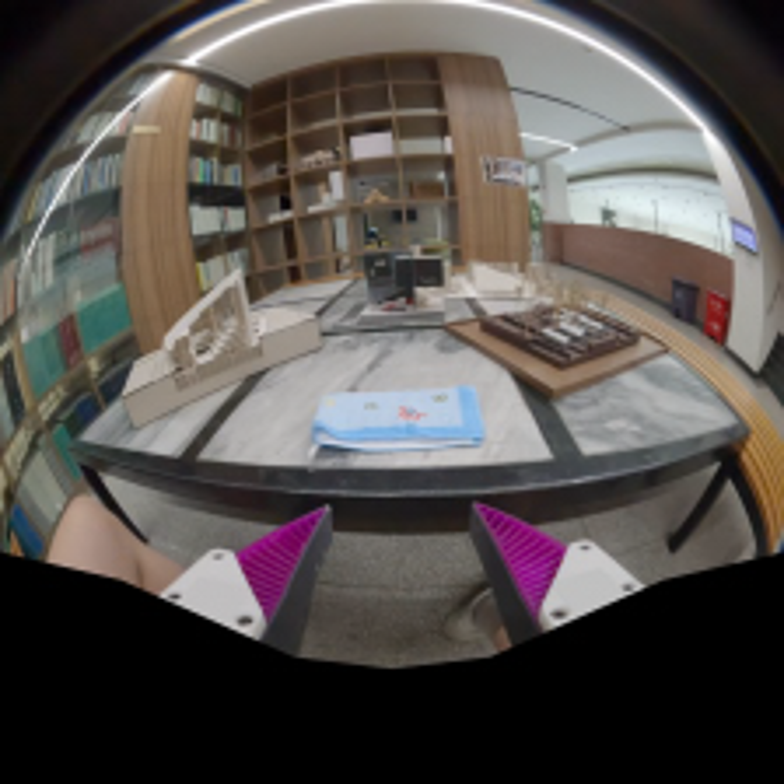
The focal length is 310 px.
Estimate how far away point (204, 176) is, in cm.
173.9
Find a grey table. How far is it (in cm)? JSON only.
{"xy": [211, 439], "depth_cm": 46.7}
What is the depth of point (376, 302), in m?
1.14
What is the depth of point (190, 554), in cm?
73.2
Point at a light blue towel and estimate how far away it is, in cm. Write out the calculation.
Pixel: (400, 421)
Edge pixels: (312, 422), (480, 415)
Apparent size = sqrt((480 - 312)^2 + (422 - 415)^2) = 168 px
True size: about 25.1 cm
Depth = focal length * true size / apparent size = 310 * 25.1 / 168 = 46.3 cm
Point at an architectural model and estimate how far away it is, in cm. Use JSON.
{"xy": [201, 341], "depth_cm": 68.6}
